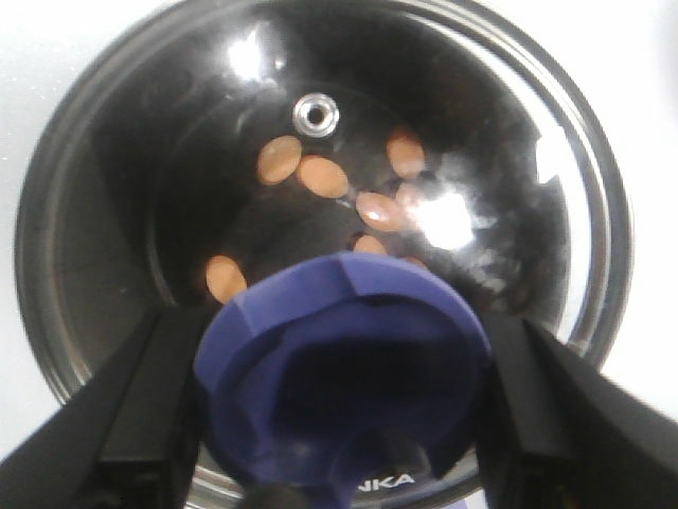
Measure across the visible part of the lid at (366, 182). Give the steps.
True size ≈ 18.8 cm
Endpoints: (20, 207), (615, 165)
Size in pixels = √((615 - 20)² + (207 - 165)²) = 596 px
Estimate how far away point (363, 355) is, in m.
0.09
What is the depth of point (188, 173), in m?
0.24
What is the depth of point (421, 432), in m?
0.09
